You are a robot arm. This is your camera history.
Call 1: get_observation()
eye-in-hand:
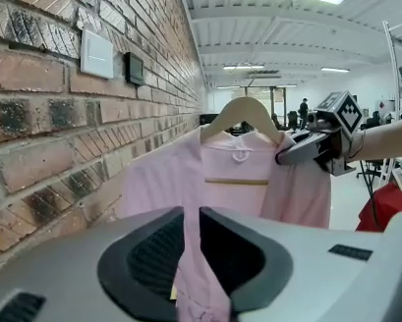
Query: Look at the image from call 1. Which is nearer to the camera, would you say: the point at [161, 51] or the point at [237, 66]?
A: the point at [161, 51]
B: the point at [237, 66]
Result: A
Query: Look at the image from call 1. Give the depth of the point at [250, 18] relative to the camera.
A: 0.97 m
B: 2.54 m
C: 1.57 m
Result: C
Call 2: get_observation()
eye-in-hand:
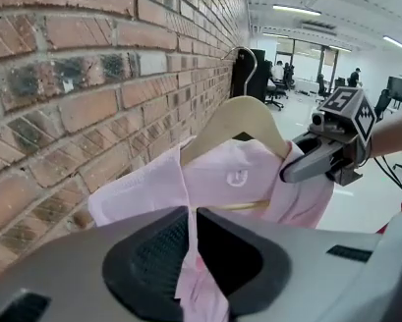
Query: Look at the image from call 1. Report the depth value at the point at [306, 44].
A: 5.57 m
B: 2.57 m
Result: B
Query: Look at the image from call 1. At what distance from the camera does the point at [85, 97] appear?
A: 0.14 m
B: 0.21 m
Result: B
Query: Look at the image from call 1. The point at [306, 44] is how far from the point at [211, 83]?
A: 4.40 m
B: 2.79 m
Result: B
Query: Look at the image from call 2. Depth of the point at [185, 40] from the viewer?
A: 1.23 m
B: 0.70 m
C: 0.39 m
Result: C
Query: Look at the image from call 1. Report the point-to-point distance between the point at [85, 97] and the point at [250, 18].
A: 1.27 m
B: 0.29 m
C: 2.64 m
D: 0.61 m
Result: C
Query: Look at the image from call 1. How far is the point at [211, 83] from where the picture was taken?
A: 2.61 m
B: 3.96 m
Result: B
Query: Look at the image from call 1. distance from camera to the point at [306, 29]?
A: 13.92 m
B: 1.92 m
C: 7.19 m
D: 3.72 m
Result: B
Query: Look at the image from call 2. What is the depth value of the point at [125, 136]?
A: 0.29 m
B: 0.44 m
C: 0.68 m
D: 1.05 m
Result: A
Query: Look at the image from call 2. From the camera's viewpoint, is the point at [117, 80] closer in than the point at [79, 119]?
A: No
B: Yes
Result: A
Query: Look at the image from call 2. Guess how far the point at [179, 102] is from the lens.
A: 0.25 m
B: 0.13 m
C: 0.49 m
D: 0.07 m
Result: C
